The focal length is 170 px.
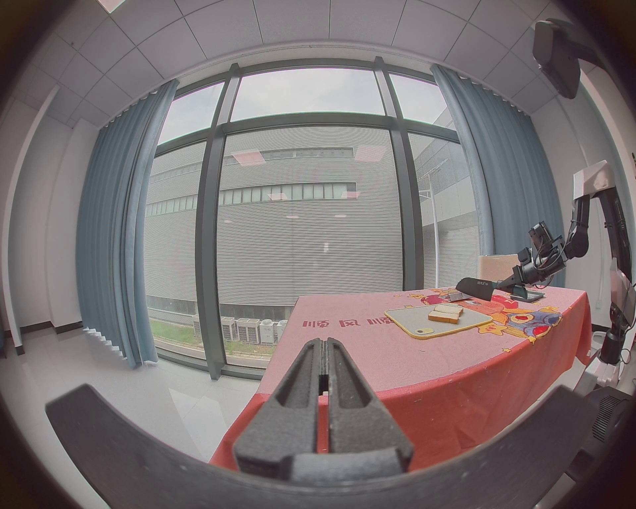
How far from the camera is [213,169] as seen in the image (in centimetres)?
110.8

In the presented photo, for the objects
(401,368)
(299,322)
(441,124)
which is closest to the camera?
(401,368)

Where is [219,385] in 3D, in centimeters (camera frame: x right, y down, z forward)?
(-70.4, 94.8, 95.3)

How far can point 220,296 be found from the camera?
119.9cm

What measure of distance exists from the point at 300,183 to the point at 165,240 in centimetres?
122.9

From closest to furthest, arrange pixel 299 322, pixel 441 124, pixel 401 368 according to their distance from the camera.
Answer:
pixel 401 368 → pixel 299 322 → pixel 441 124

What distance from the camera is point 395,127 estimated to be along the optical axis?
1.113m

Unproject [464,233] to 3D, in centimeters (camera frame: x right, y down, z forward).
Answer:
(121.4, -16.5, 114.6)

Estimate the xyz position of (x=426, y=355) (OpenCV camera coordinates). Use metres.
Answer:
(0.186, 0.173, 0.239)

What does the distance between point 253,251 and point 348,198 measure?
77.9 cm

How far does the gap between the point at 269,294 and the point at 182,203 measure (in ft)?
3.415

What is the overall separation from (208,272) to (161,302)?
68.4cm

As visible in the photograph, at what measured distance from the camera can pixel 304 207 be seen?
1195 mm

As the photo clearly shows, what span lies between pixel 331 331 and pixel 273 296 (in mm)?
901

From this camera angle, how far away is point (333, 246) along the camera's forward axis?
119.4 centimetres

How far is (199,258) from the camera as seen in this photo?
102.7cm

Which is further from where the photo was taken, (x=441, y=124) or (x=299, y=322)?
(x=441, y=124)

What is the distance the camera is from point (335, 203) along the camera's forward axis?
3.915 ft

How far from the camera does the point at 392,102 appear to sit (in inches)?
41.60

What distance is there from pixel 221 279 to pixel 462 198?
205.4 cm

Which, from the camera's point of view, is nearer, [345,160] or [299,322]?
[299,322]

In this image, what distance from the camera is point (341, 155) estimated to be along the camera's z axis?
119.3cm

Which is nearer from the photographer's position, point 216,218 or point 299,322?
point 299,322
